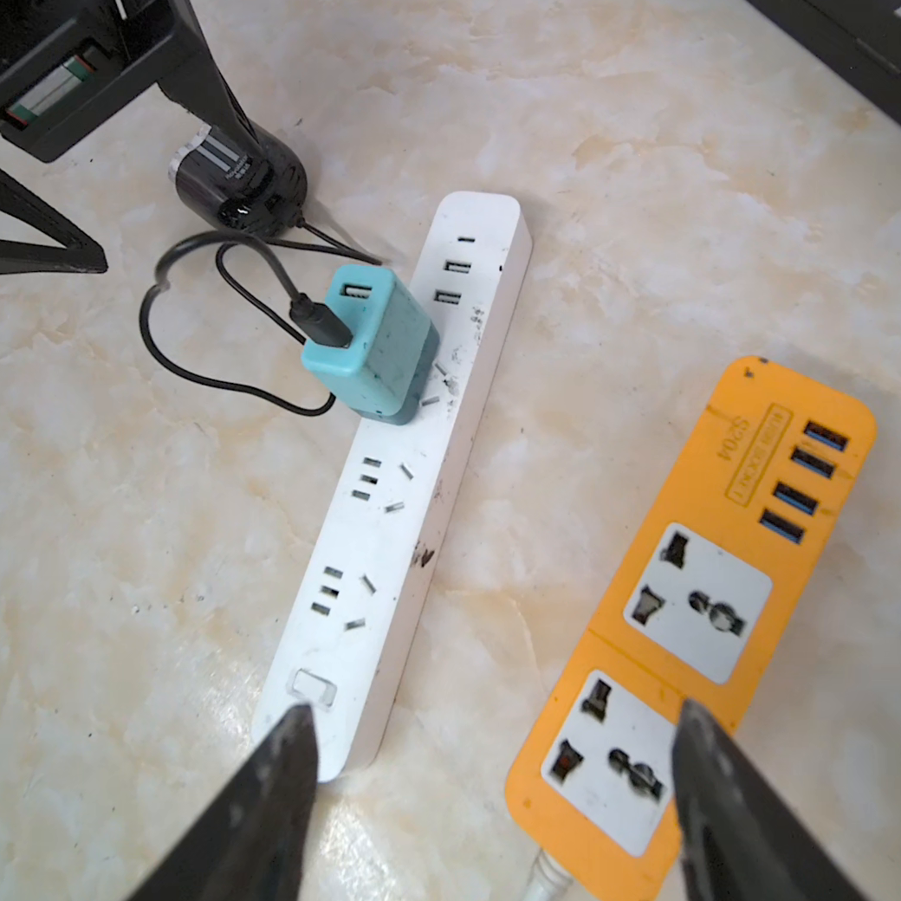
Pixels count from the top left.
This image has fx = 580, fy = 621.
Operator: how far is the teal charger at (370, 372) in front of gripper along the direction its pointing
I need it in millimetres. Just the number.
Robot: 118
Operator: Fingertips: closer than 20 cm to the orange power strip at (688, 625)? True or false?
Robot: True
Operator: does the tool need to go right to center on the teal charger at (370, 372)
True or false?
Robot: False
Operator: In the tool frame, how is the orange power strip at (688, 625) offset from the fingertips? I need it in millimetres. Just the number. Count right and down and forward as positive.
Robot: [59, 45, 70]
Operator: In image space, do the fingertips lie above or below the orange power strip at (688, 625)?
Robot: Below
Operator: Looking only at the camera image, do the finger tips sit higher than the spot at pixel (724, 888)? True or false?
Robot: True
